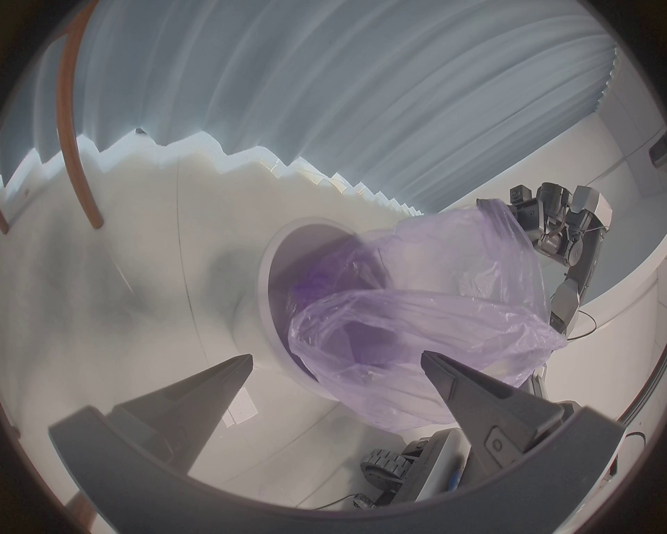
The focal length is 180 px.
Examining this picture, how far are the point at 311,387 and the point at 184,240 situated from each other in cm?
37.1

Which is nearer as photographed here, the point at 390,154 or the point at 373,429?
the point at 373,429

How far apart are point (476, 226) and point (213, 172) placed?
60.7 cm

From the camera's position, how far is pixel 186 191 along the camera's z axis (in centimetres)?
34.0

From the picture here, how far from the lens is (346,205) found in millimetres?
809

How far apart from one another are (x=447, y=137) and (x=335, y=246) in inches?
37.41

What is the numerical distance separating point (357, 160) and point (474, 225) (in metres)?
0.705

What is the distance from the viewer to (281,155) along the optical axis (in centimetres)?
55.6

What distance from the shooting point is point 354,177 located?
83.0 centimetres

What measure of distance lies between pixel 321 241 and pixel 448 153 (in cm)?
109.8

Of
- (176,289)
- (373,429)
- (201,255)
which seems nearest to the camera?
(176,289)

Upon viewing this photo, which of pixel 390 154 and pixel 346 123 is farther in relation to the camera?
pixel 390 154

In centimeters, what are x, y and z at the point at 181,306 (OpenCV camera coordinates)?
(-27.5, 7.1, 26.2)

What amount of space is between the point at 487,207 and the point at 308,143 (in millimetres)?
551

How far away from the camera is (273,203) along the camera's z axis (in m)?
0.514

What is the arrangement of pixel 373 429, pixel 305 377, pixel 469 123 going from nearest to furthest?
pixel 305 377, pixel 373 429, pixel 469 123

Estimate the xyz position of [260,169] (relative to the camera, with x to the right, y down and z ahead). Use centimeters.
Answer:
(-24.7, -33.1, 53.6)

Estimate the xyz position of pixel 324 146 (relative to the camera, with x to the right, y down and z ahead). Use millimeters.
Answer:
(-36, -473, 626)

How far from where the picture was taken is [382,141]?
67.0 centimetres

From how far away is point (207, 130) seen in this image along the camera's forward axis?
37.6 centimetres

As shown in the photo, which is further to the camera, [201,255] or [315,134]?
[315,134]

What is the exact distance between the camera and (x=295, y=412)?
1.023ft

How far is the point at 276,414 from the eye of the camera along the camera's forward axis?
0.287 meters
